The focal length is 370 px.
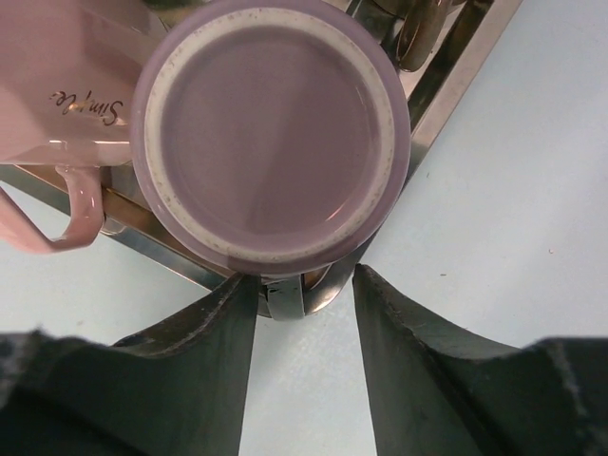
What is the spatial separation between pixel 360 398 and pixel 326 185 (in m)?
0.158

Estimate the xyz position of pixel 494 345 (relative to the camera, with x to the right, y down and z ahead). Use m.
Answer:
(0.037, 0.023, 0.074)

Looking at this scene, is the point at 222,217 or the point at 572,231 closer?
the point at 222,217

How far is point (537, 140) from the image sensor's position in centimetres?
19.0

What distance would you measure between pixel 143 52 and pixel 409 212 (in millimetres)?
141

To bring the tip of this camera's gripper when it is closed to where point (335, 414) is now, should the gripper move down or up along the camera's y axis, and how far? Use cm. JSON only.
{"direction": "down", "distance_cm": 9.2}

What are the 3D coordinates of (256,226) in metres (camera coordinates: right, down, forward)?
(-0.016, -0.001, 0.111)

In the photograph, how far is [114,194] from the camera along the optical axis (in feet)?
0.615

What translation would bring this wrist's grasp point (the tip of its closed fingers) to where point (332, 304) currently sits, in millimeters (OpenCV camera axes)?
(15, 24, 56)

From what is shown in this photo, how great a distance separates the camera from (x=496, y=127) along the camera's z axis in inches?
7.41

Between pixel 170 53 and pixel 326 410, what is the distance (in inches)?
7.92

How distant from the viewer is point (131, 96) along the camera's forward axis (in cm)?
13.5

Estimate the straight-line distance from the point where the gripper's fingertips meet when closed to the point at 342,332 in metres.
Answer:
0.074

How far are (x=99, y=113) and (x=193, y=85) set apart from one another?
0.044 meters

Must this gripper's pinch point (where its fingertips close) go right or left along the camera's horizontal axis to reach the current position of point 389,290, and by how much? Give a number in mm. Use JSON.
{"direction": "right", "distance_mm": 25}

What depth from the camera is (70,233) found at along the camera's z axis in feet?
0.523

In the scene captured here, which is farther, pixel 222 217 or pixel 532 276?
pixel 532 276

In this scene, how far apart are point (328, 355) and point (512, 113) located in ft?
0.532

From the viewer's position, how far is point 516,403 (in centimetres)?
4.0

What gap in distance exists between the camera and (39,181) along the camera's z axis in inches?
7.08

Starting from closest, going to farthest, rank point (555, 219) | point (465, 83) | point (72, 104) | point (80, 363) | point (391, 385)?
1. point (80, 363)
2. point (391, 385)
3. point (72, 104)
4. point (465, 83)
5. point (555, 219)

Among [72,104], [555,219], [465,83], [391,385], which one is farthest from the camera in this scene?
[555,219]

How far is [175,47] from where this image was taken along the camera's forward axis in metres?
0.098

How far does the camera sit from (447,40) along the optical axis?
177 mm

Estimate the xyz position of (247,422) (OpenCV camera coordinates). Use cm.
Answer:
(-3.6, 11.4, 21.9)

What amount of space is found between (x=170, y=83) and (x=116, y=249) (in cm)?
12.7
